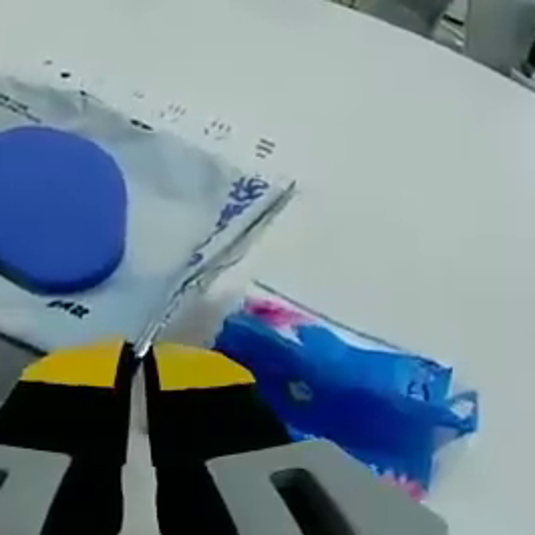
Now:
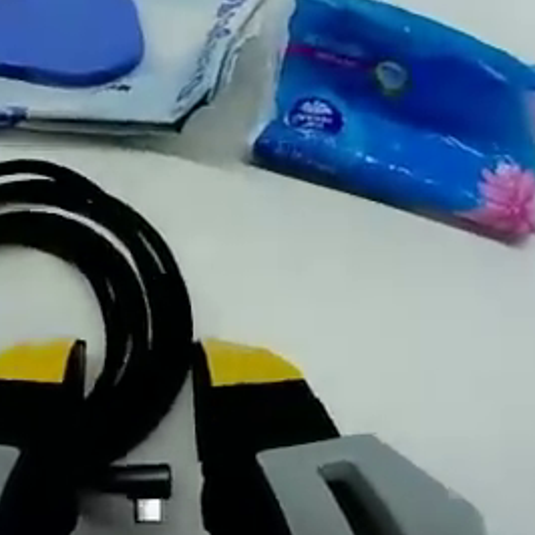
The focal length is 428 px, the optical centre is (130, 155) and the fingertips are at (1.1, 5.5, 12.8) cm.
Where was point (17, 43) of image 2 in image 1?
out of view
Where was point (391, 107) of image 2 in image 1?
[298, 413]
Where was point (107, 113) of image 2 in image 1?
[52, 334]
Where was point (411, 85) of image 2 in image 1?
[317, 404]
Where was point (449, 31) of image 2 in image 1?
[375, 356]
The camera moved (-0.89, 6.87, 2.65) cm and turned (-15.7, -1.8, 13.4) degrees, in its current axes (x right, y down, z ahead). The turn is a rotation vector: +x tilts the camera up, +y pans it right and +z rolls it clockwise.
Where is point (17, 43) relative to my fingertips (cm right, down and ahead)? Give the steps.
In image 1: out of view, so can't triangulate
Depth ≈ 20.6 cm
Right of the camera ≈ -5.8 cm
Down from the camera ≈ -5.7 cm
Offset = (right, down, depth) - fingertips = (-5.8, -5.7, 20.6) - (1.1, 5.5, 12.8) = (-6.9, -11.2, 7.8) cm
Between the fingers? no
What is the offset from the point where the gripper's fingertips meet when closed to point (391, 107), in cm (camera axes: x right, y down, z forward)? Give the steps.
In image 1: (298, 413)
Lens distortion: too large to triangulate
Depth ≈ 15.1 cm
Right of the camera ≈ 10.6 cm
Down from the camera ≈ -2.0 cm
Offset = (right, down, depth) - fingertips = (10.6, -2.0, 15.1) - (1.1, 5.5, 12.8) = (9.5, -7.5, 2.3) cm
Between the fingers? no
